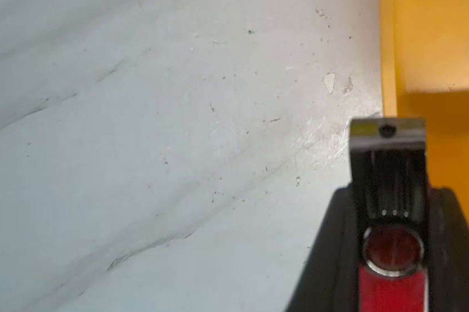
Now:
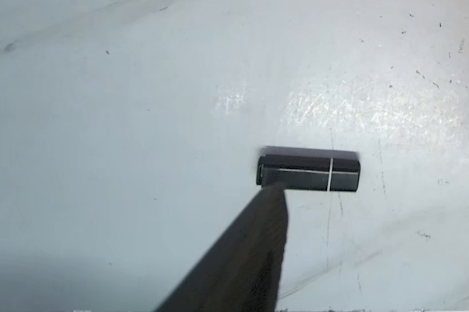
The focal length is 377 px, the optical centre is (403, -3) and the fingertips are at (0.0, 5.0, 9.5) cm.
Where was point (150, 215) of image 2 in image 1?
out of view
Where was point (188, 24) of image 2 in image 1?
[106, 301]
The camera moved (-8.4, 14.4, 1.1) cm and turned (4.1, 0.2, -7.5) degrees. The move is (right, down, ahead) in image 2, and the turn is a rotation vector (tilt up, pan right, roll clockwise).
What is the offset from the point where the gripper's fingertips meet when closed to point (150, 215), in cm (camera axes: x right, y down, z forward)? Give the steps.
Same point in image 1: out of view, so can't triangulate
Depth ≈ 20.9 cm
Right of the camera ≈ -14.1 cm
Down from the camera ≈ 11.4 cm
Offset = (right, down, depth) - fingertips = (-14.1, 11.4, 20.9) - (0.0, 5.0, 9.5) = (-14.1, 6.4, 11.4) cm
If I closed now, would that point be between the fingertips? no
